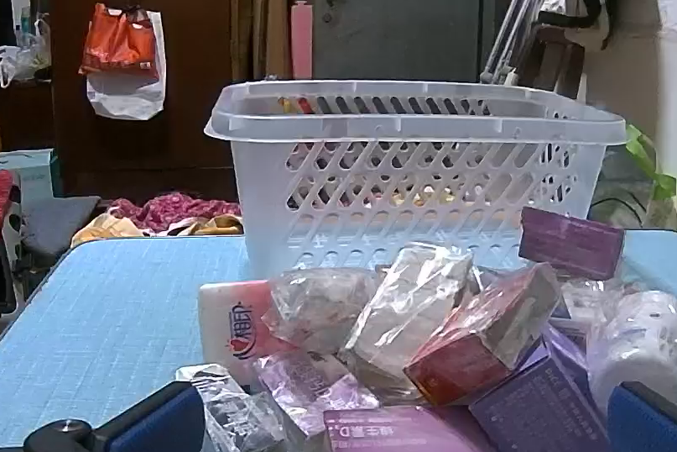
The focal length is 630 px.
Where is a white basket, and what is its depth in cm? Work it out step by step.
Pixel: (414, 170)
Opposite edges: (237, 181), (603, 167)
Size in pixels = sqrt((603 - 237)**2 + (181 - 167)**2) = 366 px
Actual size ~ 24.8 cm
Distance = focal length * actual size / size in pixels = 630 * 24.8 / 366 = 42.7 cm
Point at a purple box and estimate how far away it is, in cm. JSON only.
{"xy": [405, 448], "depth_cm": 22.5}
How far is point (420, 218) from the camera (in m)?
0.41
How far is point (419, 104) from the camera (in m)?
0.54
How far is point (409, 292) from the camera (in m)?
0.29
